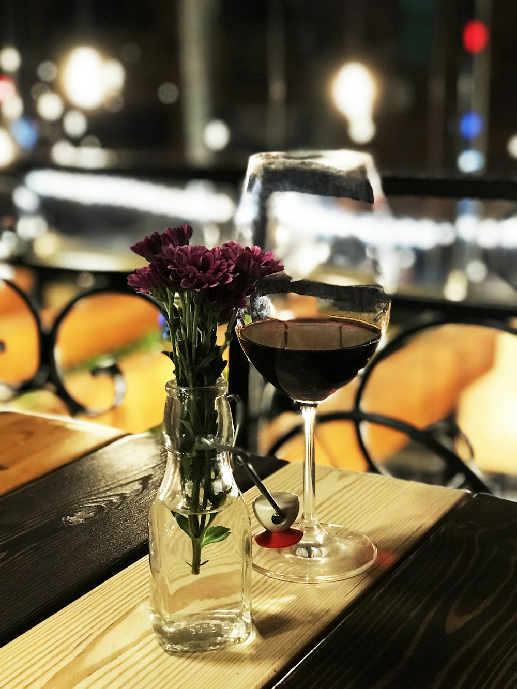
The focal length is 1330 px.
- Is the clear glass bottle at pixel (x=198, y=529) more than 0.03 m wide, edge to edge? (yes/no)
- Yes.
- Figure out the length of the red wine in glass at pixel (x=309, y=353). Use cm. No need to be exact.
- It's about 7 cm long.
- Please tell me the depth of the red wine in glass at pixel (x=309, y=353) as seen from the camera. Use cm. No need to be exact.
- Roughly 69 cm.
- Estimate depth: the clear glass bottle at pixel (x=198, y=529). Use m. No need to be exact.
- I'd say 0.62 m.
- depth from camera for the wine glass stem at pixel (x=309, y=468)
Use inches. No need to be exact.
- 28 in from the camera.
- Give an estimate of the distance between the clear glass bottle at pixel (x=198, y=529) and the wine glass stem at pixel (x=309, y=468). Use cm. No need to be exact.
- Close to 11 cm.
